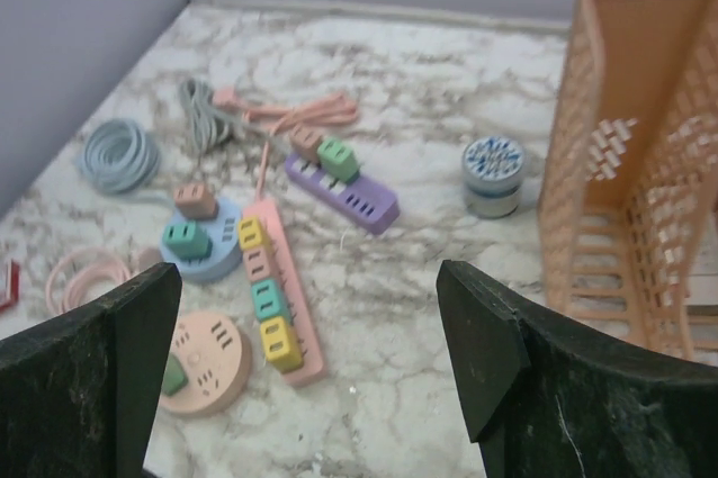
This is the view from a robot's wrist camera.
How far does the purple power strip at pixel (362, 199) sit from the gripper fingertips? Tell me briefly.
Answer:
Something like 42.1 cm.
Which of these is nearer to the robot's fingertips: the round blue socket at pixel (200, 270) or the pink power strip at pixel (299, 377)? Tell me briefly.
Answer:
The answer is the pink power strip.
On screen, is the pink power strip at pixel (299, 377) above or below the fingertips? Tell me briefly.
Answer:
The pink power strip at pixel (299, 377) appears below the fingertips in the image.
